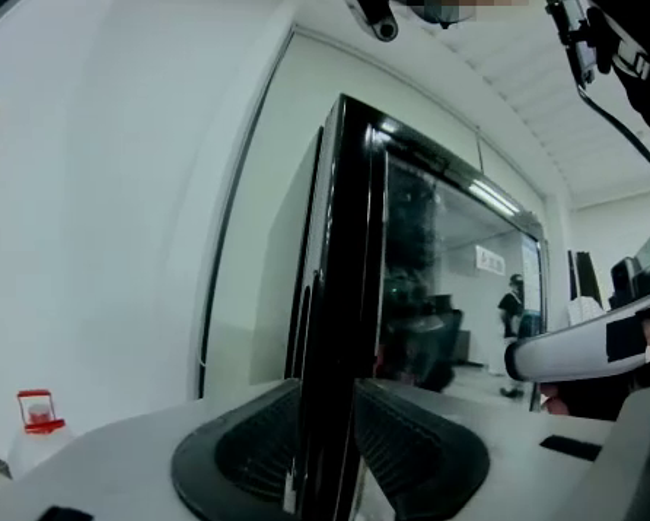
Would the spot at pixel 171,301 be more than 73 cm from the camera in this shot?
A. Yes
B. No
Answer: B. No
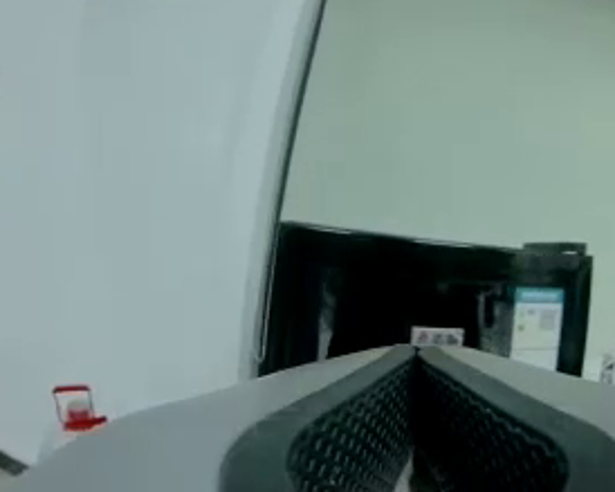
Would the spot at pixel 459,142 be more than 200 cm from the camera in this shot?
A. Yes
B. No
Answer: B. No
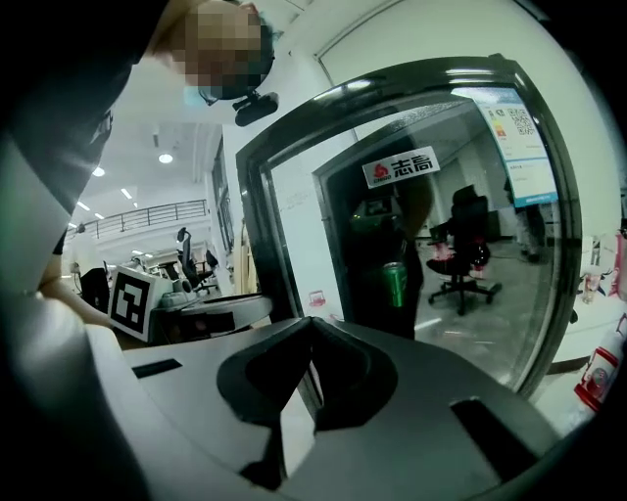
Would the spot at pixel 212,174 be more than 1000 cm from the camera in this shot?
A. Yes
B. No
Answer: B. No
